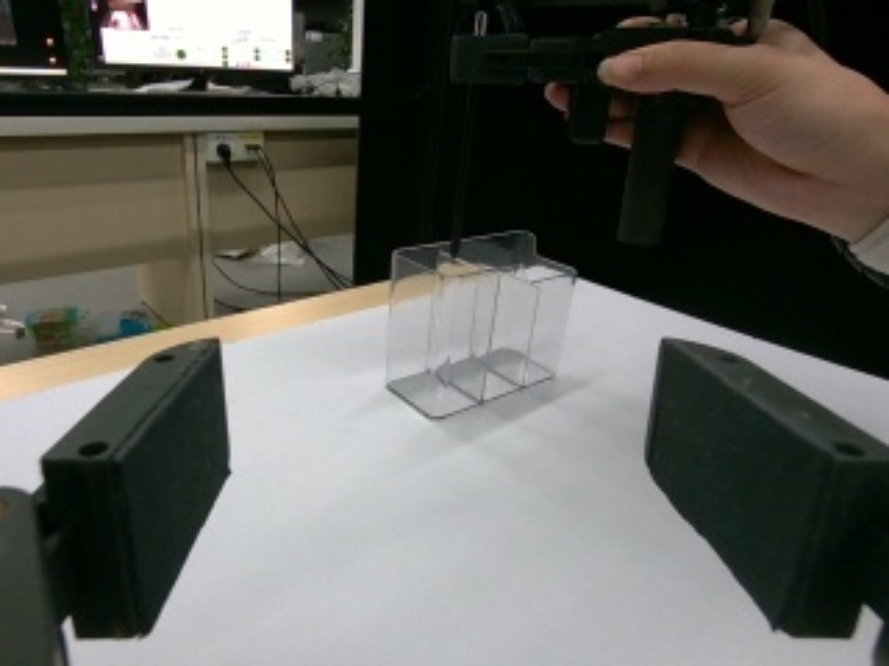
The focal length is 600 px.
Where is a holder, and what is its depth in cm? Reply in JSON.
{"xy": [479, 323], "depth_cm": 38.9}
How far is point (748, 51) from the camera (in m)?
0.259
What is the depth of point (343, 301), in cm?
63.5
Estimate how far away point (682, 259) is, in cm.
110.1
